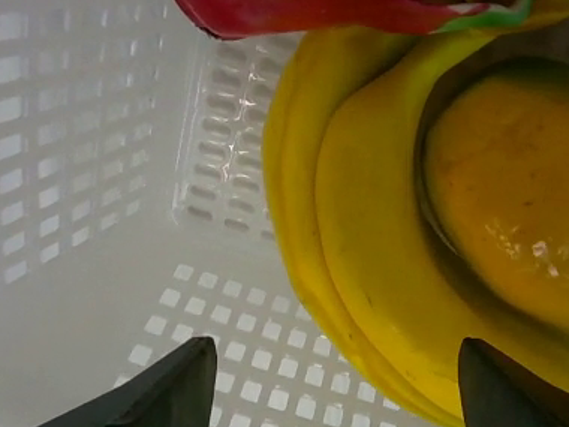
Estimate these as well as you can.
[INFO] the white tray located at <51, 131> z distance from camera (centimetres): 17.3
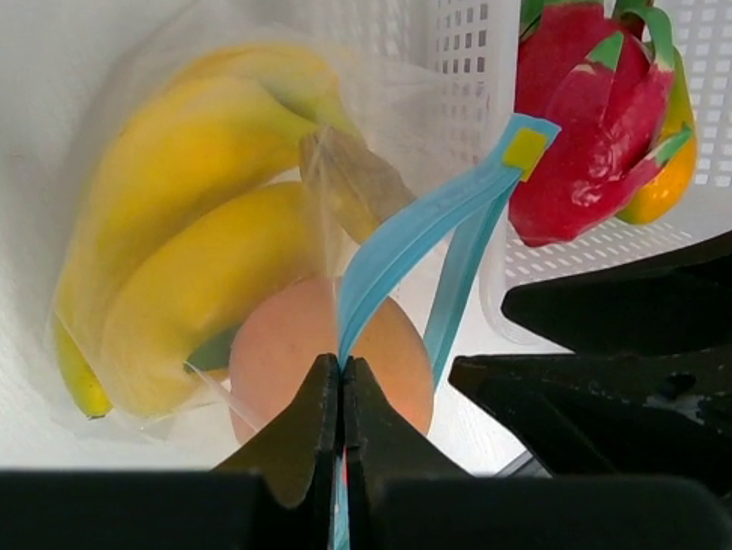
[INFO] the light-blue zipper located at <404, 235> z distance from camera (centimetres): 14.6
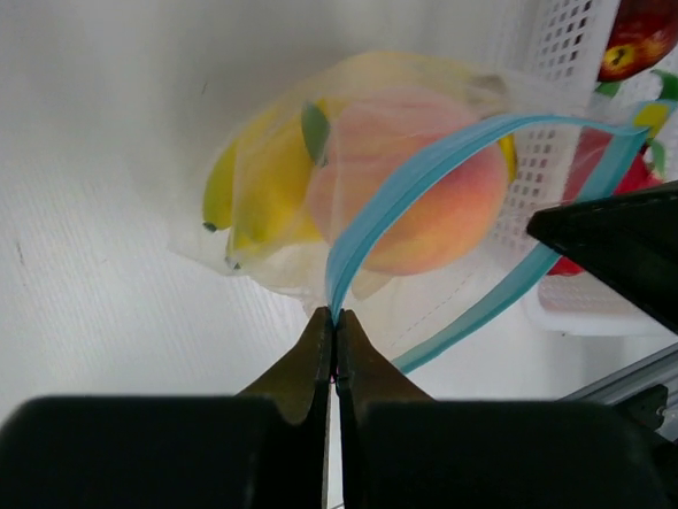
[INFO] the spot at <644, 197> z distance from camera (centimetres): 18.4
